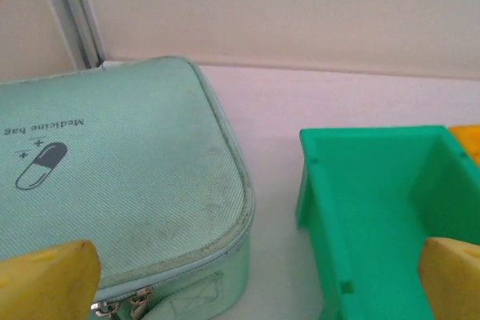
**Teleop check — nudging the hand 10 cm forward, would it still be short of the green open-top plastic bin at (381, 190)? True or false?**
true

**distance left right from fingers to the green open-top plastic bin?**
right by 11.5 cm

